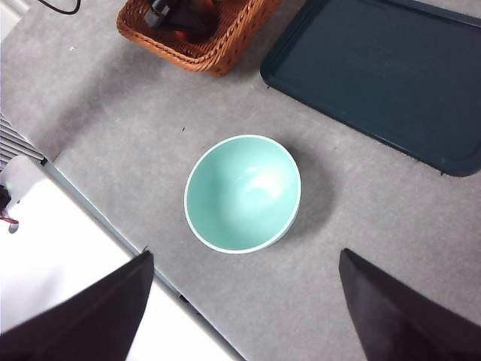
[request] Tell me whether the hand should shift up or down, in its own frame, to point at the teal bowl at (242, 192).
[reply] down
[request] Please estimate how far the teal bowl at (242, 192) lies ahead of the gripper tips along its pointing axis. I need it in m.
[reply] 0.243
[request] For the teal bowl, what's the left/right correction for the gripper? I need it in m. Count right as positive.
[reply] -0.005
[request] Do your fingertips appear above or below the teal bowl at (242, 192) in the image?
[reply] below
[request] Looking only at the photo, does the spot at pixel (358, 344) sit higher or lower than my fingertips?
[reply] lower
